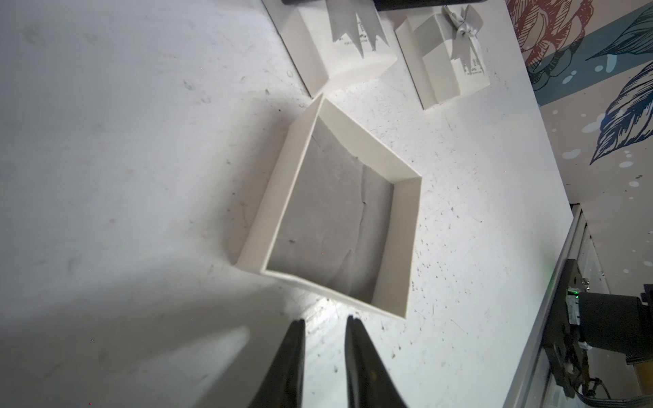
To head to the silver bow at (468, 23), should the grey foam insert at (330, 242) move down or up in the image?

Up.

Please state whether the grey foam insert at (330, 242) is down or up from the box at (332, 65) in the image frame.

Down.

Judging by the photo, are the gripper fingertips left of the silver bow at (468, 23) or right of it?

Left.

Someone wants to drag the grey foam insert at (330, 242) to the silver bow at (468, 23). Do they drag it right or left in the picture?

Right.

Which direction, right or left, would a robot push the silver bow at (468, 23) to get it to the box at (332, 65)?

Left.

